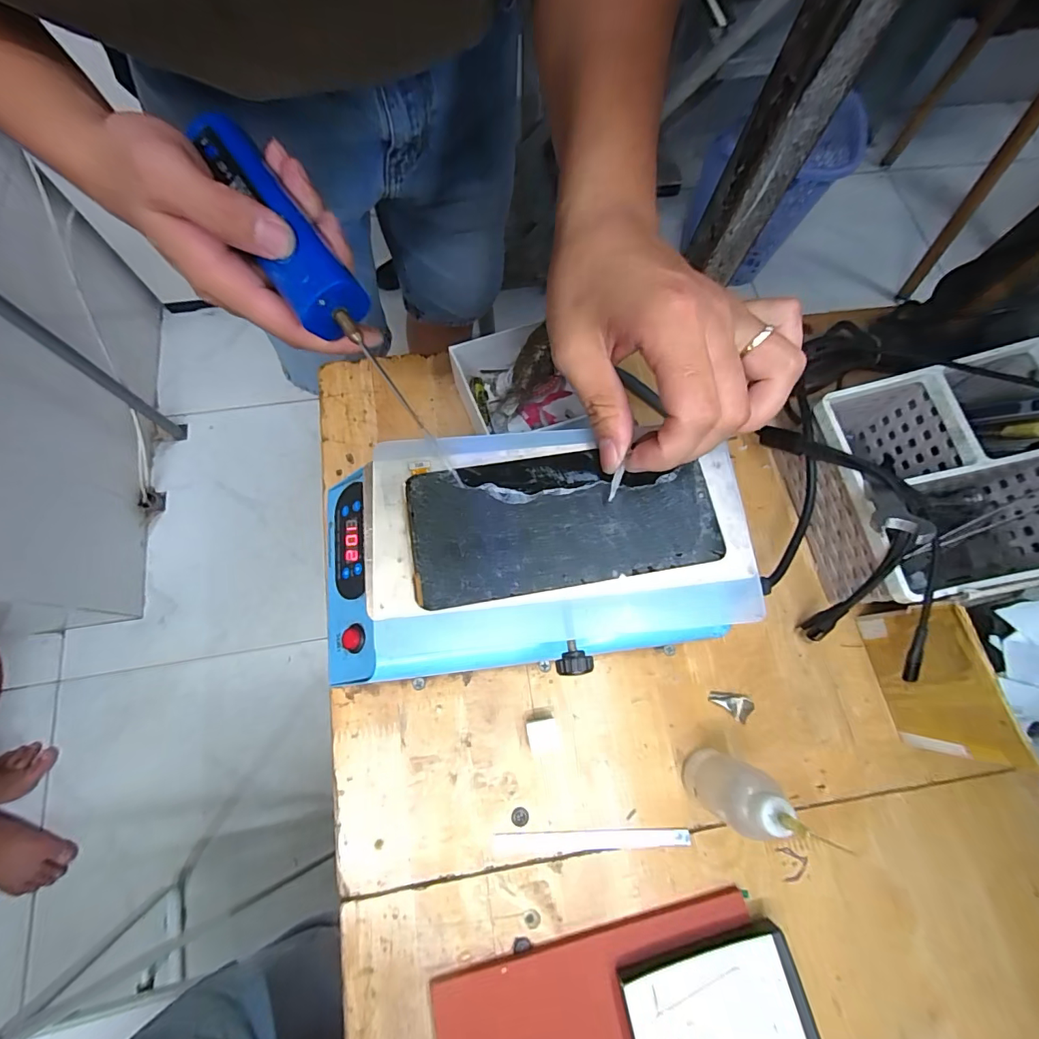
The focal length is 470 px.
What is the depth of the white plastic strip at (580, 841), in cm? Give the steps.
Endpoints: (493, 846), (691, 838)
Physical span ~ 12.8 cm
Span in pixels = sqrt((691 - 493)**2 + (846 - 838)**2) = 198 px
Distance = focal length * physical span / span in pixels = 470 * 12.8 / 198 = 30.4 cm
